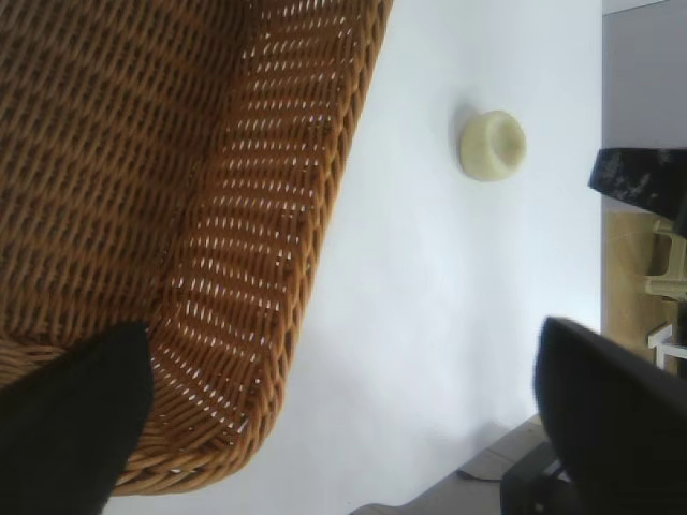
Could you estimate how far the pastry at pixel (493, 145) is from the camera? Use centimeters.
That's 46.2 cm.
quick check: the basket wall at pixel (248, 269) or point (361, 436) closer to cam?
The nearer one is the basket wall at pixel (248, 269).
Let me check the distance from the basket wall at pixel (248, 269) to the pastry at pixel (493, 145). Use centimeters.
Somewhere around 27.5 cm.
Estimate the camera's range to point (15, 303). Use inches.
I'd estimate 9.5 in.
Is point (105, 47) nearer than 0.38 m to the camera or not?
Yes.
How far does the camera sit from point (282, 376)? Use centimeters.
Depth: 24.5 cm.
